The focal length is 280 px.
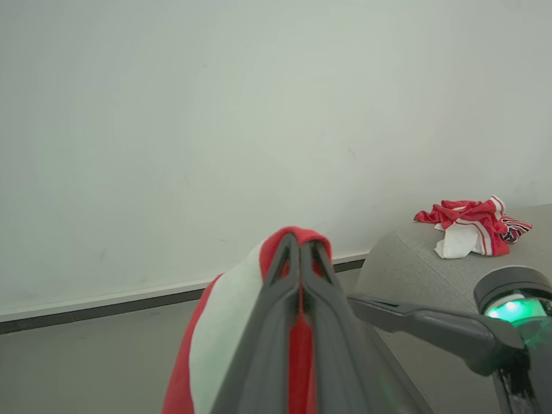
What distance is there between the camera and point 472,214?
488 mm

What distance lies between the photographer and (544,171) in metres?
1.118

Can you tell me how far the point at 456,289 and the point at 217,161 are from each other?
0.557 meters

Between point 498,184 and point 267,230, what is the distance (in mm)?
959

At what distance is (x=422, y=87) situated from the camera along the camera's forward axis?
0.730 metres

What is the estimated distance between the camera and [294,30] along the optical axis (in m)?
0.578

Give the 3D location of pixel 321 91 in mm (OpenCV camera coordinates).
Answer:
(106, -269, 653)

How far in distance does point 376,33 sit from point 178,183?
565 mm

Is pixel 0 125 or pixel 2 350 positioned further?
pixel 2 350

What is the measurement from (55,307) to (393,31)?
104.2 cm

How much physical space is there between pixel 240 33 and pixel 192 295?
26.38 inches

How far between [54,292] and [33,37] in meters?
0.546

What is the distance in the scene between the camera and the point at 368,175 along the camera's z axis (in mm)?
817

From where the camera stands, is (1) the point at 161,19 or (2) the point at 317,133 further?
(2) the point at 317,133

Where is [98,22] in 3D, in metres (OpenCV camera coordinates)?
(-0.296, -0.309, 0.479)

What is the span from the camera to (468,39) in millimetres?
702

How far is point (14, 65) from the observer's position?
0.469m

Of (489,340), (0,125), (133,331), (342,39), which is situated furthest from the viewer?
(133,331)

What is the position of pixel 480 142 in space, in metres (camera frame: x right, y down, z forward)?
(0.693, -0.219, 0.899)

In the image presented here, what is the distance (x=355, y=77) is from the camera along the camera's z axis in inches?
26.07

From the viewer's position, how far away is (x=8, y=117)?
0.499 metres

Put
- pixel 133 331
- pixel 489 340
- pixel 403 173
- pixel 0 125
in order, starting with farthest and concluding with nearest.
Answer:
pixel 403 173, pixel 133 331, pixel 0 125, pixel 489 340

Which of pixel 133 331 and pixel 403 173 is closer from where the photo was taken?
pixel 133 331
